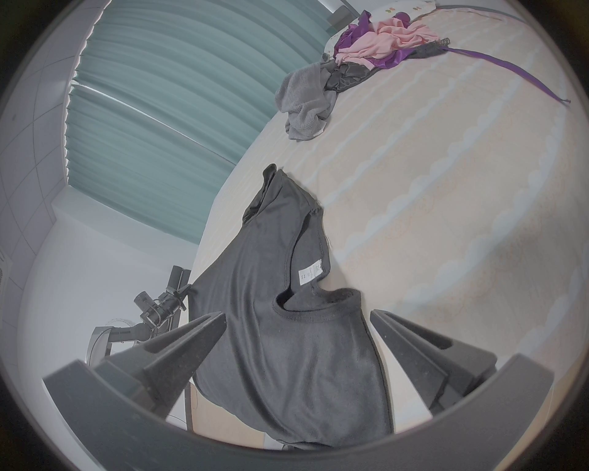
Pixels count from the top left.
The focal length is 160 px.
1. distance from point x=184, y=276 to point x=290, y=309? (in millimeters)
2558
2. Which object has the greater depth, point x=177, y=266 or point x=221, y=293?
point x=177, y=266
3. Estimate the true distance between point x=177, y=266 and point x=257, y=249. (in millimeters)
2465
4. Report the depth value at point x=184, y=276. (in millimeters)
2061
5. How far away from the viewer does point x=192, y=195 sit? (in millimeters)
1753
